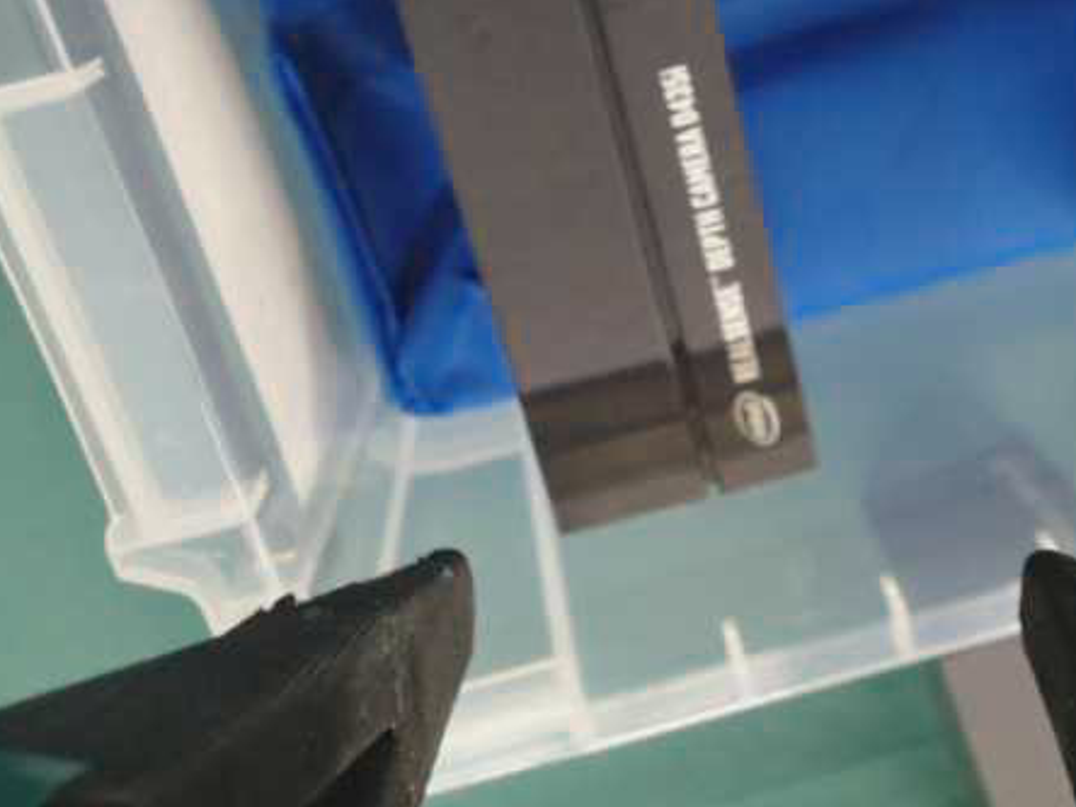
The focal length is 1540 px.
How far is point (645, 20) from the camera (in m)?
0.275
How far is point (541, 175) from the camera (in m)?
0.284
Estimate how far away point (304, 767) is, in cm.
12.0
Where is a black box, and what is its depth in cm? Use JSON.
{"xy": [577, 78], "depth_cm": 27.7}
